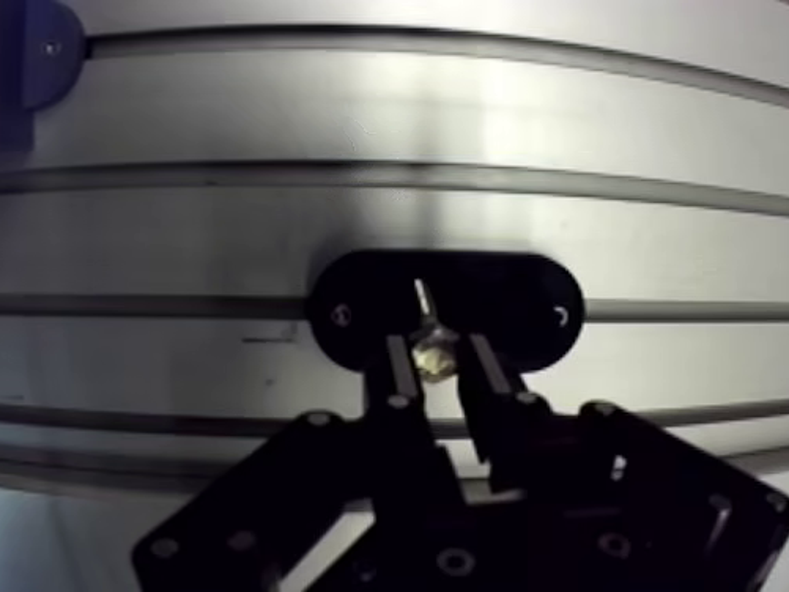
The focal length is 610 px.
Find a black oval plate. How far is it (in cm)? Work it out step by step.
Location: (525, 303)
Edge pixels: (304, 309), (584, 312)
Apparent span = √((584 - 304)² + (312 - 309)²) = 280 px
Actual span ≈ 10.6 cm
Distance from the camera = focal length · actual span / apparent span = 610 · 10.6 / 280 = 23.1 cm
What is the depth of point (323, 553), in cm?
23.9
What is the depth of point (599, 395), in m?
0.235
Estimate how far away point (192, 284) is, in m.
0.222
